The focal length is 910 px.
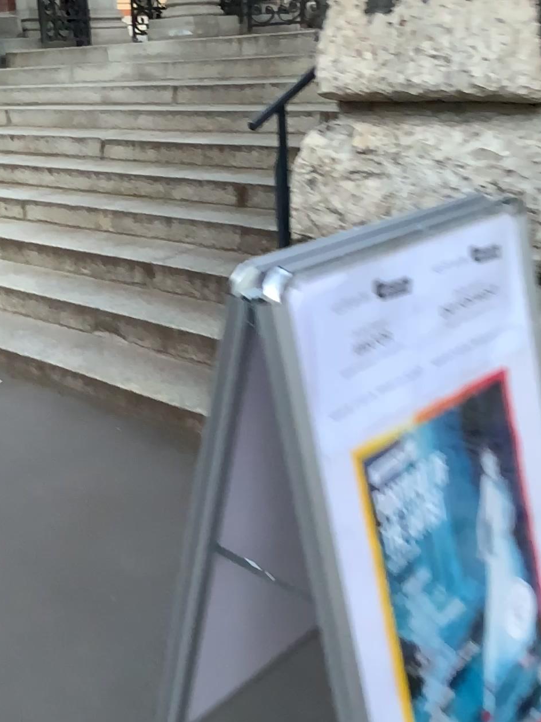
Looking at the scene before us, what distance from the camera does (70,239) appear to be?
4624mm

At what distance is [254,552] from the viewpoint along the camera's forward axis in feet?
4.43

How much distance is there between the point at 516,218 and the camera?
1405 mm

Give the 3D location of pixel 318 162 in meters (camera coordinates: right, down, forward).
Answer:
(0.14, -0.56, 2.57)

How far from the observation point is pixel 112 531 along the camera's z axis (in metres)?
2.73

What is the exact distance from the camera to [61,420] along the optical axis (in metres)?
3.46

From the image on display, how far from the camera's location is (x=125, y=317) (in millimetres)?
3941

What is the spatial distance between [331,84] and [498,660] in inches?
61.8

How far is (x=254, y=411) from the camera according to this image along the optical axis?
118cm

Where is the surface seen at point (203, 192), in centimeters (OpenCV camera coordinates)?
(-34, -86, 461)

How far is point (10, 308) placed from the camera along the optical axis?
442 centimetres

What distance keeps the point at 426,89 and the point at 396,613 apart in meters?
1.45

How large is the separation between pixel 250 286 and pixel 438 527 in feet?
1.55

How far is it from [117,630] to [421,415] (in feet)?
4.46

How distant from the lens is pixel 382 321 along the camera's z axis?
1.21 metres

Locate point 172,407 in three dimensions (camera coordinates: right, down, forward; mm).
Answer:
(-364, 171, 3400)

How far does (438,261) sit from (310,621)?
0.76 meters
